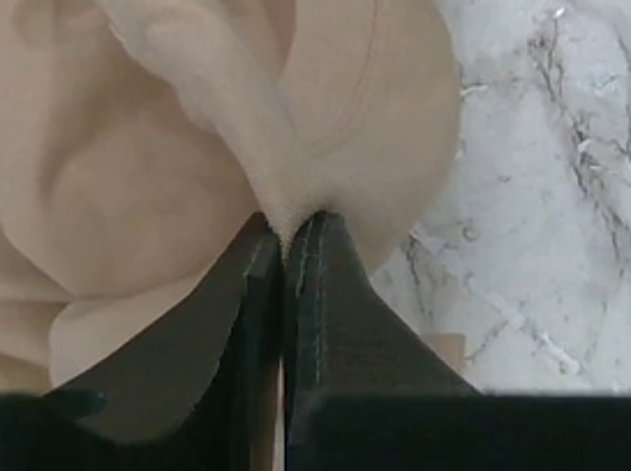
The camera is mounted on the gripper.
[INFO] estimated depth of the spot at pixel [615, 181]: 35.4 cm
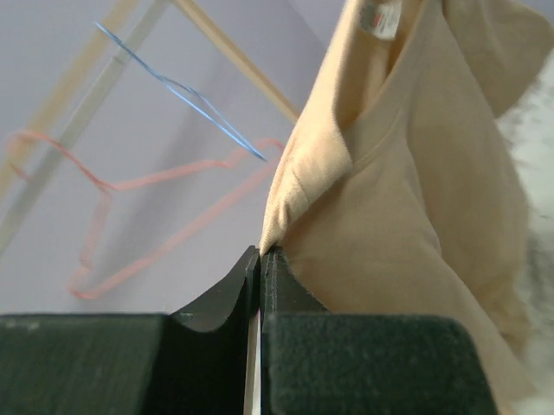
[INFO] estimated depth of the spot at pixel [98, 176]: 54.7 cm
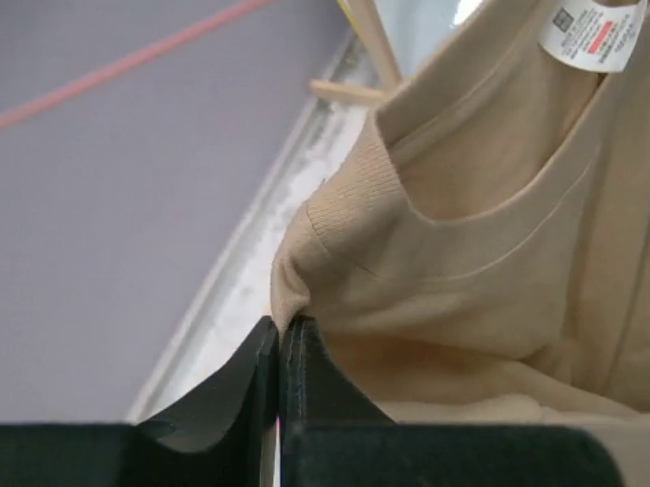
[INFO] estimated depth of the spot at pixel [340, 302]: 15.6 cm
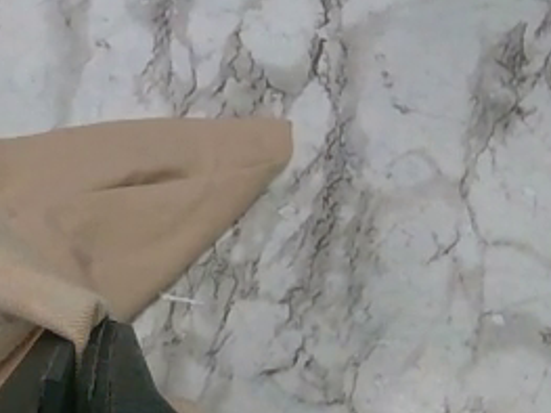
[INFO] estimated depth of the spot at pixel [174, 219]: 42.3 cm
